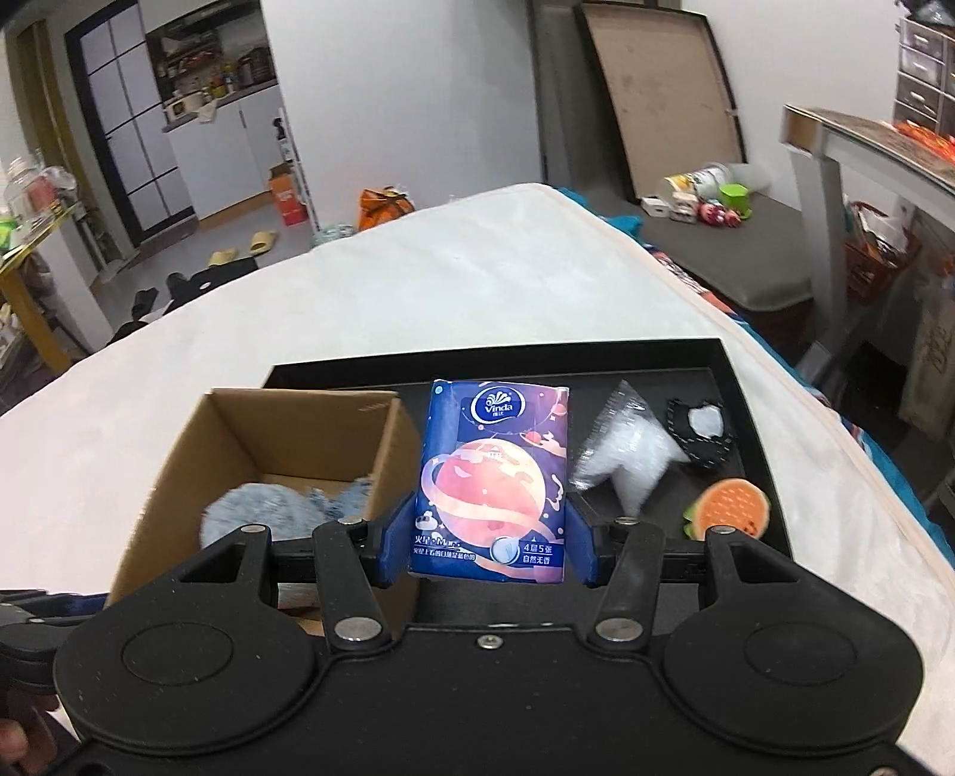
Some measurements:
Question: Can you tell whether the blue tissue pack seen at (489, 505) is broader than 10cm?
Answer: no

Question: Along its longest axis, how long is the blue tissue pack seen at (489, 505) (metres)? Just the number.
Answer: 0.060

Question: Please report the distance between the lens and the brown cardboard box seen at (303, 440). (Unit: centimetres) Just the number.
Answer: 29.0

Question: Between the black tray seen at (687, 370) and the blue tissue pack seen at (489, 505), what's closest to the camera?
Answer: blue tissue pack

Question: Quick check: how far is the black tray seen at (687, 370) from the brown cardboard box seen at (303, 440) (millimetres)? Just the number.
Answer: 316

